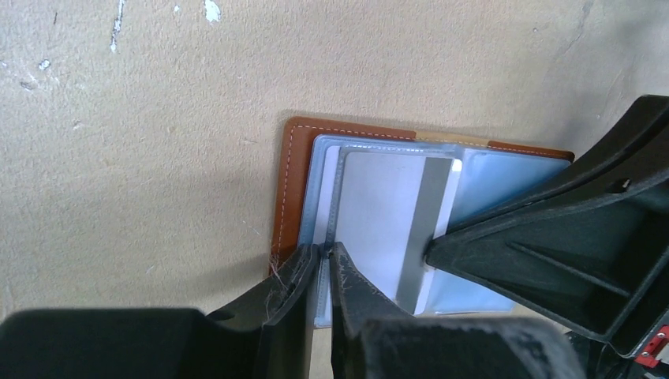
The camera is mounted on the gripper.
Point (172, 76) vs point (264, 242): is the first one nearer the camera?
a: No
b: Yes
Answer: b
Could you check which is nearer to the camera, point (596, 177) or point (15, 255)?
a: point (15, 255)
b: point (596, 177)
Answer: a
what is distance of point (373, 243) to the camera
a: 11.0 centimetres
b: 15.7 centimetres
c: 31.8 centimetres
d: 22.3 centimetres
Answer: b
What is the distance between the camera and point (37, 199)?
a: 2.8 centimetres
b: 5.6 centimetres
c: 11.2 centimetres
Answer: c
Where along the depth axis is point (222, 138), counting from the camera?
a: 37.2 centimetres
b: 7.6 centimetres
c: 21.9 centimetres
d: 12.9 centimetres
Answer: d
